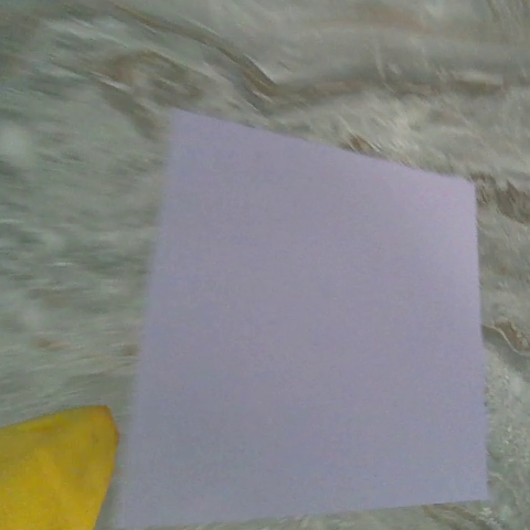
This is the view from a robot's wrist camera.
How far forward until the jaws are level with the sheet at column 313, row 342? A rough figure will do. 12cm.
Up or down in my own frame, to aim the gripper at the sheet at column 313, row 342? Down.
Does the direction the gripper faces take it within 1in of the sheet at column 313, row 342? No.
